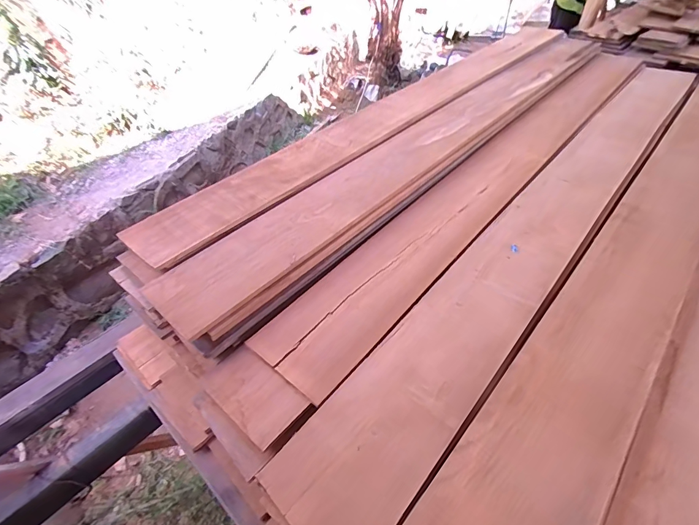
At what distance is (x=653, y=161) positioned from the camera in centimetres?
115.8

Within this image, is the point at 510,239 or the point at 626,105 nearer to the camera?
the point at 510,239

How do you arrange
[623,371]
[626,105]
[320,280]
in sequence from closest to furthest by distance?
1. [623,371]
2. [320,280]
3. [626,105]

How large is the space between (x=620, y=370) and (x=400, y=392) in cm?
38.2

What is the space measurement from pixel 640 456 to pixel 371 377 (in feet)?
1.421

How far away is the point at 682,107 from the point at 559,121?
533 mm

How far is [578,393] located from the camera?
615 millimetres

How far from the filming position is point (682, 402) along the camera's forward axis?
2.104ft

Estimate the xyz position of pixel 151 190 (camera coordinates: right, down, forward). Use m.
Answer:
(-1.204, -0.439, 2.181)

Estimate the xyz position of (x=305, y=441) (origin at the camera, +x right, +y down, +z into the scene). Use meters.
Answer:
(-0.071, 0.284, 0.577)

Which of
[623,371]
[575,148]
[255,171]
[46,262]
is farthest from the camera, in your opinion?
[46,262]

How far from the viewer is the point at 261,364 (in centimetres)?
68.5

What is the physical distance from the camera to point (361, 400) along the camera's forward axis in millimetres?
617

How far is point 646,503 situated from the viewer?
54.0cm

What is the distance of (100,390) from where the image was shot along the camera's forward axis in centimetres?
172.3

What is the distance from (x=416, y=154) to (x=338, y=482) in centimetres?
89.7

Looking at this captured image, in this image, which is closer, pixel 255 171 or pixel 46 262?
pixel 255 171

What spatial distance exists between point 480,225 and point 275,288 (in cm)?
53.9

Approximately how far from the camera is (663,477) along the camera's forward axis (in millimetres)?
565

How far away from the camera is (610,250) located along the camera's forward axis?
0.859 metres

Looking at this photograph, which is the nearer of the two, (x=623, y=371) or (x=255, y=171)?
(x=623, y=371)

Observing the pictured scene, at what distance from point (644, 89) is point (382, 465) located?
186.6cm

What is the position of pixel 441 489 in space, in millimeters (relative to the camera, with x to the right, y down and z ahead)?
(129, 321, 520)
